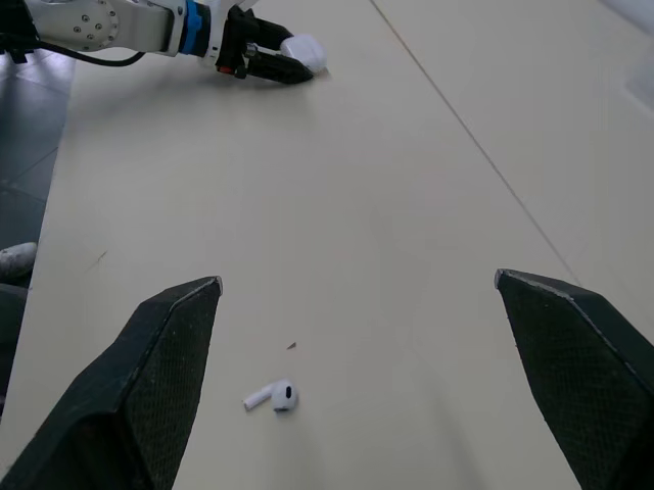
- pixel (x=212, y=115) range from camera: 15.4 inches
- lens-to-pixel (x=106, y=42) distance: 13.8 inches
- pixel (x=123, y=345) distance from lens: 2.6 inches
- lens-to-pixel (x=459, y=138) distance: 15.8 inches
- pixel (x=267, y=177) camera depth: 13.6 inches
